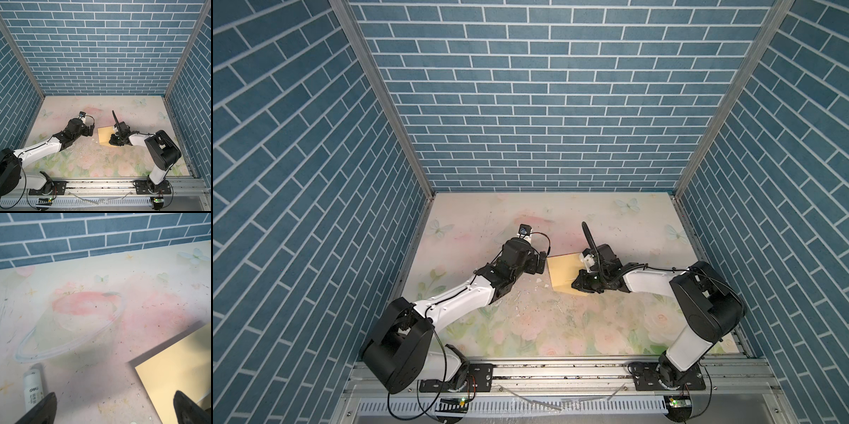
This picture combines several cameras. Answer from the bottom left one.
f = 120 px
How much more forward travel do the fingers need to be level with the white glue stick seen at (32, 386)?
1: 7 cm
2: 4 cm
1
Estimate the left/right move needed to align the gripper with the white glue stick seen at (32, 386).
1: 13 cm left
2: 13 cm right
1
